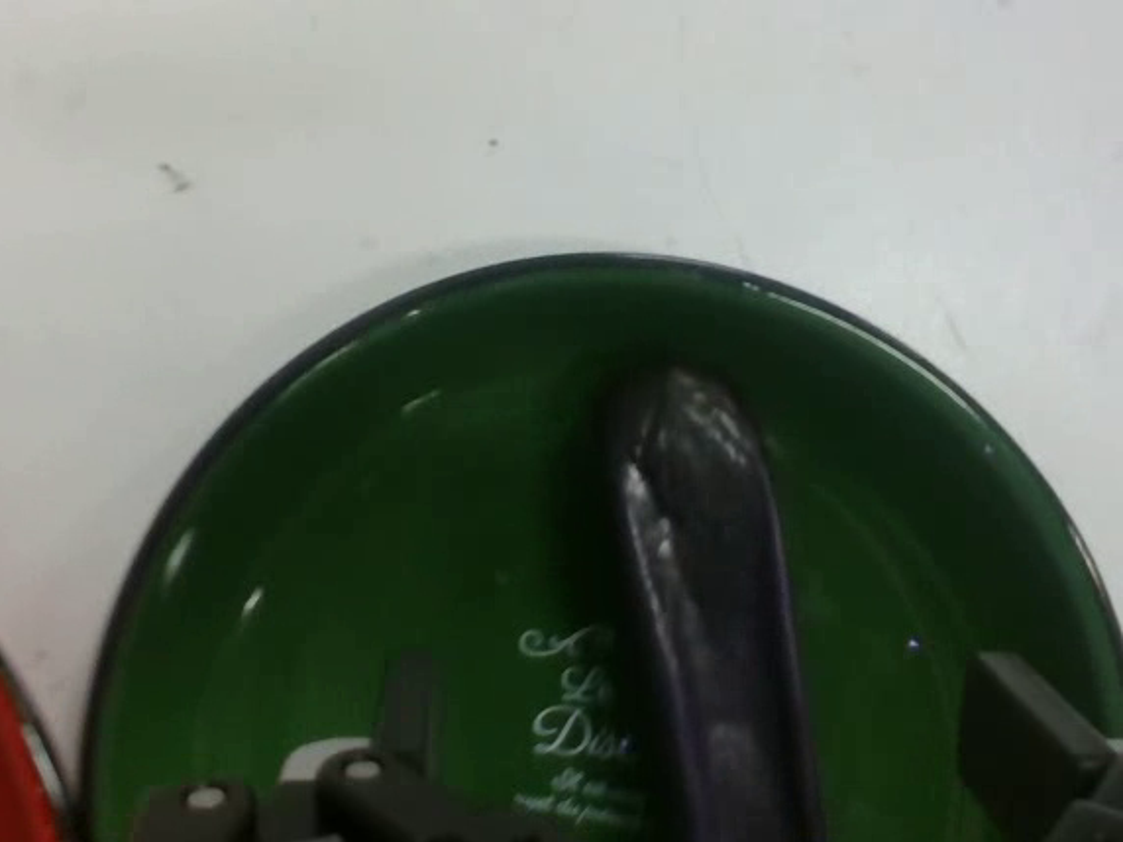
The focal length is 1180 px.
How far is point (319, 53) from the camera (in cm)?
32.5
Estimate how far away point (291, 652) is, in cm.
28.0
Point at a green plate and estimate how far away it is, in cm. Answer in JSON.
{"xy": [360, 532], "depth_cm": 28.6}
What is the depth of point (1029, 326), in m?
0.303
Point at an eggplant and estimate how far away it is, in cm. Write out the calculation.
Pixel: (701, 552)
Opposite edges: (633, 632), (791, 609)
Apparent span = sqrt((791 - 633)^2 + (632 - 609)^2) = 160 px
Actual span: about 3.5 cm
Distance = focal length * actual span / apparent span = 1180 * 3.5 / 160 = 25.8 cm
